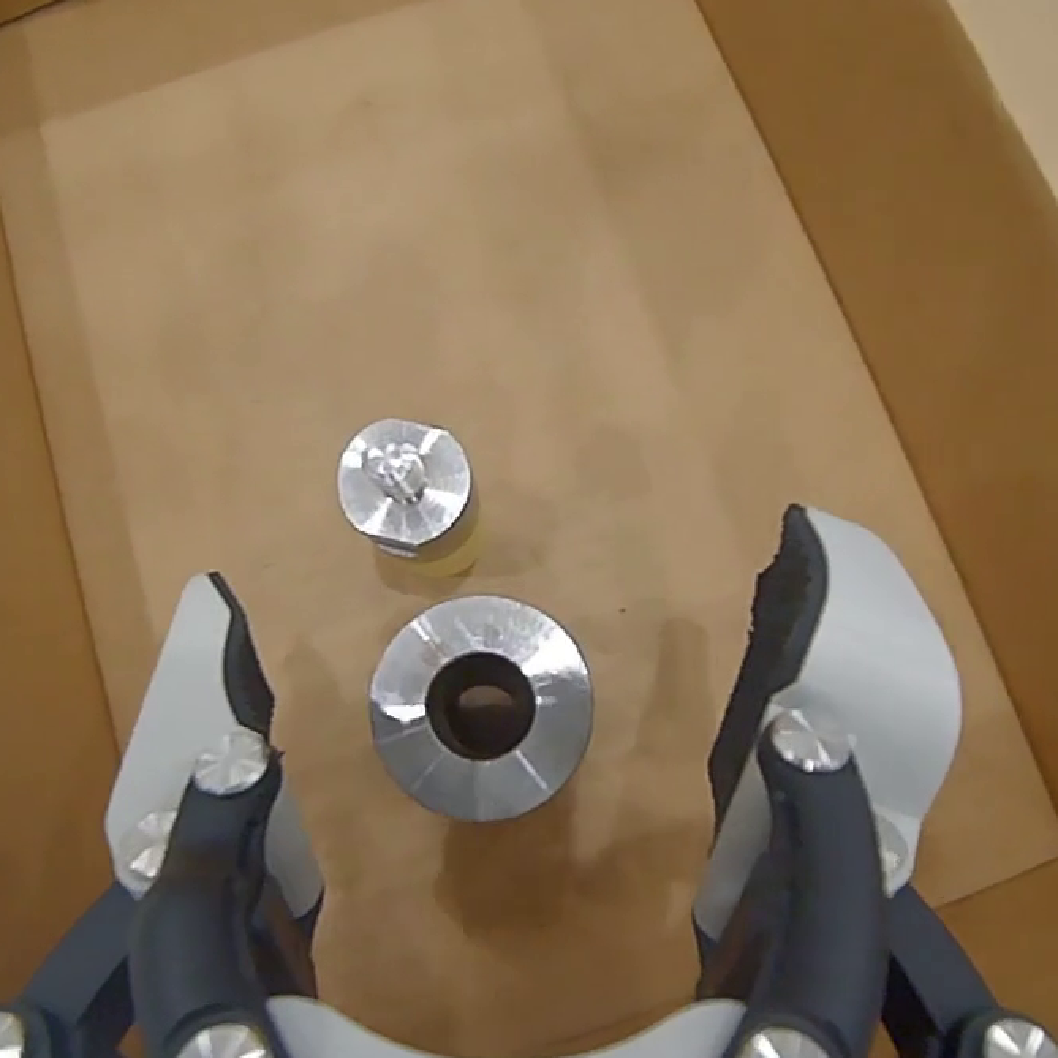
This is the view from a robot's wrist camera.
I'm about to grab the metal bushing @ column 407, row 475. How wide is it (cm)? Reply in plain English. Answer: roughly 2.5 cm
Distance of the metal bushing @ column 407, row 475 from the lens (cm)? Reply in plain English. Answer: 13.6 cm, roughly.
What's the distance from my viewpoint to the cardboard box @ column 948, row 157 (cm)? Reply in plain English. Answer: I'd estimate 14.1 cm.
